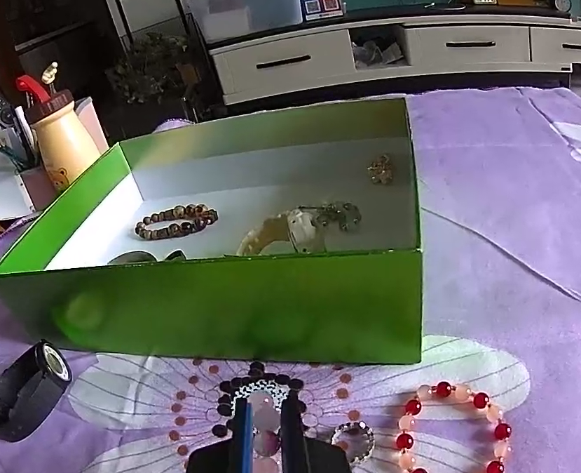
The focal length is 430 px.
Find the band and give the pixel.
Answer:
(26,388)

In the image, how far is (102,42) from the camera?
3.330 metres

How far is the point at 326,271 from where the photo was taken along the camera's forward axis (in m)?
0.183

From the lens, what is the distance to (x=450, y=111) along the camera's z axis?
48.4 centimetres

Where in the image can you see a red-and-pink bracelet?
(453, 442)

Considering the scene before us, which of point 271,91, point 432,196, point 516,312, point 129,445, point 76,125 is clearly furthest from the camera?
point 271,91

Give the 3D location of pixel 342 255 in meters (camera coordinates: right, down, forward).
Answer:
(0.021, 0.008, 0.176)

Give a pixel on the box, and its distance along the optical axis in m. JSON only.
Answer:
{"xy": [247, 327], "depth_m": 0.215}

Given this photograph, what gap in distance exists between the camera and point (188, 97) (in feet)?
5.874

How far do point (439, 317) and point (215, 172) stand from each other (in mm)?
253

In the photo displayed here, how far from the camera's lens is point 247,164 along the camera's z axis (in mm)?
390

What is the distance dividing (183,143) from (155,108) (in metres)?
1.535

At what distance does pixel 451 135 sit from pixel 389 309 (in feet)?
0.995

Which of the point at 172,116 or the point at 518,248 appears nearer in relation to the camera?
the point at 518,248

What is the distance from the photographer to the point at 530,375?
0.612ft

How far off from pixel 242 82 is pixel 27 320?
69.10 inches

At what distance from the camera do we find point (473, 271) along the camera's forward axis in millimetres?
258

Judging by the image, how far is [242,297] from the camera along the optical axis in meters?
0.202

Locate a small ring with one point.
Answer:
[351,442]

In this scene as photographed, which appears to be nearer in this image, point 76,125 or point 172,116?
point 76,125

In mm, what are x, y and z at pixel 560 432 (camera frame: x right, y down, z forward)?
(128, 85, 157)
